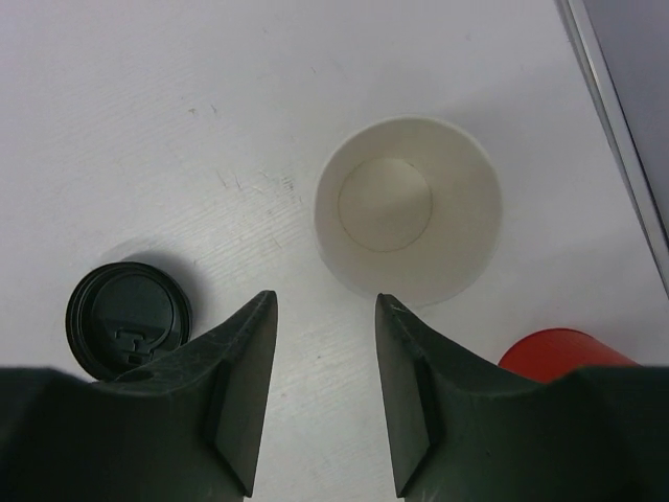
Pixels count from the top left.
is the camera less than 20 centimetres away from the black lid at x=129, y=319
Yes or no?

no

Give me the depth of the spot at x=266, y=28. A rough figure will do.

about 30 centimetres

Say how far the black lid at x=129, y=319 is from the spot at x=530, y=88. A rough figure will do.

about 35 centimetres

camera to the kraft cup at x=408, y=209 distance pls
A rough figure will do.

about 31 centimetres

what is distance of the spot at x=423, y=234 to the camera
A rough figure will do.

about 31 centimetres

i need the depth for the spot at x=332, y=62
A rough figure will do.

about 30 centimetres

